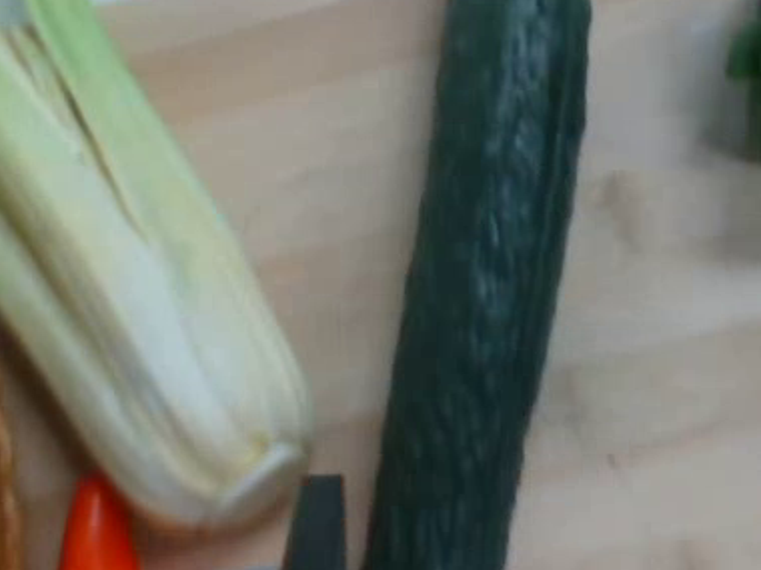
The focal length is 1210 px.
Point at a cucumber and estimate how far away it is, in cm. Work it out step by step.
Location: (481, 283)
Edge pixels: (415, 240), (562, 262)
Size in the image = sqrt((562 - 415)^2 + (262 - 240)^2) = 149 px
Actual size ≈ 3.7 cm
Depth = focal length * actual size / size in the image = 1210 * 3.7 / 149 = 30.0 cm
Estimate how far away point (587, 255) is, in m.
0.324
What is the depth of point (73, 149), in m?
0.326
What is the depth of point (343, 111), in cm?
34.6
